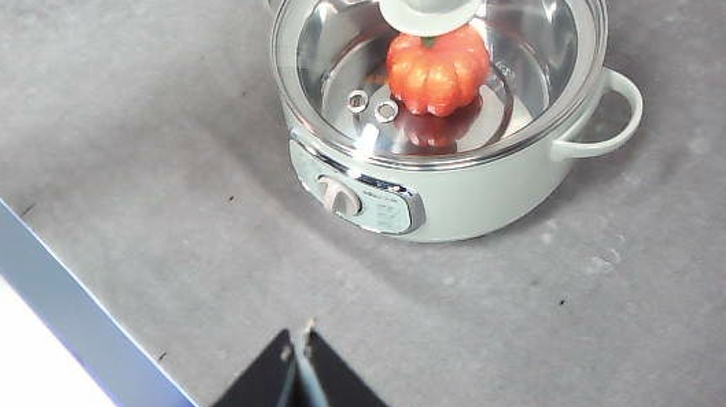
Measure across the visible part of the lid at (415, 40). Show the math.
Actual span: about 23.6 cm
Edges: (271, 49), (606, 30)
Span in pixels = sqrt((606 - 271)^2 + (49 - 30)^2) = 336 px
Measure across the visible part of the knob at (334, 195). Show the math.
Actual span: about 3.4 cm
Edges: (320, 188), (360, 209)
Span in pixels = sqrt((360 - 320)^2 + (209 - 188)^2) = 45 px
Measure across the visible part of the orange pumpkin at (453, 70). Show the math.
Actual span: about 7.7 cm
Edges: (388, 79), (489, 66)
Span in pixels = sqrt((489 - 388)^2 + (79 - 66)^2) = 102 px
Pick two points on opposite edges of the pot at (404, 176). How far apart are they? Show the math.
Actual span: about 23.3 cm
Edges: (290, 132), (605, 11)
Span in pixels = sqrt((605 - 290)^2 + (132 - 11)^2) = 337 px
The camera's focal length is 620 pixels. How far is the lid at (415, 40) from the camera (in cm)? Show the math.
Distance = focal length * actual span / span in pixels = 620 * 23.6 / 336 = 43.5 cm
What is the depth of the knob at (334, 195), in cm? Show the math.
Distance = focal length * actual span / span in pixels = 620 * 3.4 / 45 = 46.8 cm
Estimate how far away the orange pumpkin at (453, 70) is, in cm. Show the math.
Distance = focal length * actual span / span in pixels = 620 * 7.7 / 102 = 46.8 cm
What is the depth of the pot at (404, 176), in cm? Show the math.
Distance = focal length * actual span / span in pixels = 620 * 23.3 / 337 = 42.9 cm
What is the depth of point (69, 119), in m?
0.66
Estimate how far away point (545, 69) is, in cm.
49.2
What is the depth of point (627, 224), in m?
0.50
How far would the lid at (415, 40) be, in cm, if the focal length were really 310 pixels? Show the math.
Distance = focal length * actual span / span in pixels = 310 * 23.6 / 336 = 21.8 cm
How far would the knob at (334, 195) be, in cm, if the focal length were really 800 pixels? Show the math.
Distance = focal length * actual span / span in pixels = 800 * 3.4 / 45 = 60.4 cm
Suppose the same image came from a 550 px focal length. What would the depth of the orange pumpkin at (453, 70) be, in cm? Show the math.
Distance = focal length * actual span / span in pixels = 550 * 7.7 / 102 = 41.5 cm
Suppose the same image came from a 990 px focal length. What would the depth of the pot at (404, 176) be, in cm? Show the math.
Distance = focal length * actual span / span in pixels = 990 * 23.3 / 337 = 68.4 cm
